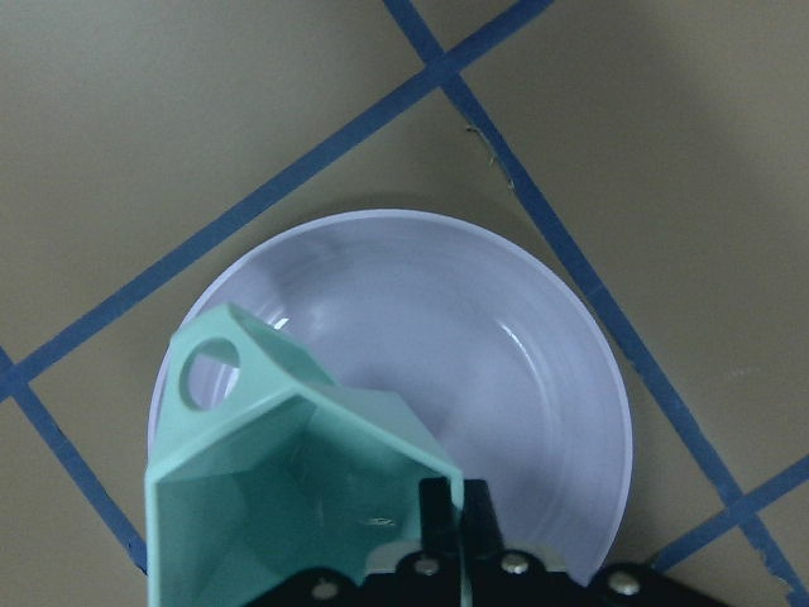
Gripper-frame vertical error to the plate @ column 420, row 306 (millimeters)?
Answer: In the gripper's own frame, the vertical correction needed to align with the plate @ column 420, row 306 is 46 mm up.
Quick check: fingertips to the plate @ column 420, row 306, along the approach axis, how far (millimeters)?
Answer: The remaining forward travel before the fingers are even with the plate @ column 420, row 306 is 103 mm.
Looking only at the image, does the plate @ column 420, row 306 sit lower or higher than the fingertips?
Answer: The plate @ column 420, row 306 is higher in the image.
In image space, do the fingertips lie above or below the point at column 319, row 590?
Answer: The fingertips appear above the point at column 319, row 590 in the picture.
